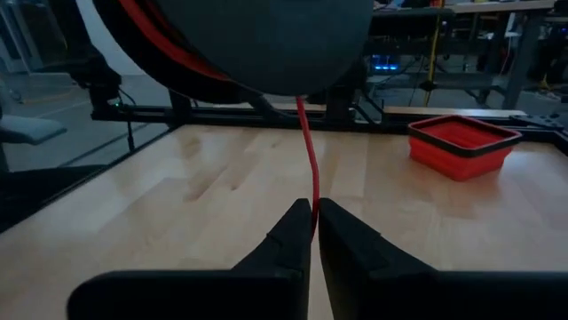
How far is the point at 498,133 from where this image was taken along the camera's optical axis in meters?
0.426

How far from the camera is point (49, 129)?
0.715 m

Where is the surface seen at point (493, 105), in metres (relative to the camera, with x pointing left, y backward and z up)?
(-1.915, -2.633, 0.517)

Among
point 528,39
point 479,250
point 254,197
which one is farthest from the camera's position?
point 528,39

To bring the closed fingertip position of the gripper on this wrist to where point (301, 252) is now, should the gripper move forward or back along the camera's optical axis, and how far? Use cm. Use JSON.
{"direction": "back", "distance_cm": 4.4}

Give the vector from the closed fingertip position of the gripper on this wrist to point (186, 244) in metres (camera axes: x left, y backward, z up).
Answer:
(0.119, -0.204, -0.072)

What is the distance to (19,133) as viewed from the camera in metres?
0.673

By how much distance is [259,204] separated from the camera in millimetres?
374

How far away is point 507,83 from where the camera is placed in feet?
8.315

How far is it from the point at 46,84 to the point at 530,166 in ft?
19.162

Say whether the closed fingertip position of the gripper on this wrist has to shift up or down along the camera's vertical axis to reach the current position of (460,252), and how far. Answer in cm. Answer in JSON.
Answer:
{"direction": "down", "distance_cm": 7.1}

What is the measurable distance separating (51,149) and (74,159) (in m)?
0.418

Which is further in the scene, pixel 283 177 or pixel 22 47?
pixel 22 47

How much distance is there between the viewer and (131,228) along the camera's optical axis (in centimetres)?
34.4

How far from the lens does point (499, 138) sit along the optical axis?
421 millimetres

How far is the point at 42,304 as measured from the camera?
254 millimetres

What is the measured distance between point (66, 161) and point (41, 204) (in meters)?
2.311

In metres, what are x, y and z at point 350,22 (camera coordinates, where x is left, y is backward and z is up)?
(-0.018, -0.080, 0.039)

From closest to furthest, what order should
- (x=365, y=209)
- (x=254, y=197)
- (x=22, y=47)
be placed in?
1. (x=365, y=209)
2. (x=254, y=197)
3. (x=22, y=47)

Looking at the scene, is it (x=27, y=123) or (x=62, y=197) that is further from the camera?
(x=27, y=123)

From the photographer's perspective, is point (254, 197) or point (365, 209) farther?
point (254, 197)

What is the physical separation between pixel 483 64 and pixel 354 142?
303.1 centimetres

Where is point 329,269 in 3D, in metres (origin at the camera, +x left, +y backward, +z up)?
(-0.012, -0.082, -0.031)

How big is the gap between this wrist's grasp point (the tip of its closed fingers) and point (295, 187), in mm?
301

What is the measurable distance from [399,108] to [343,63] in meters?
0.673

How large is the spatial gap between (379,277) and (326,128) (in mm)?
552

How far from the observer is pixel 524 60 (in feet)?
7.309
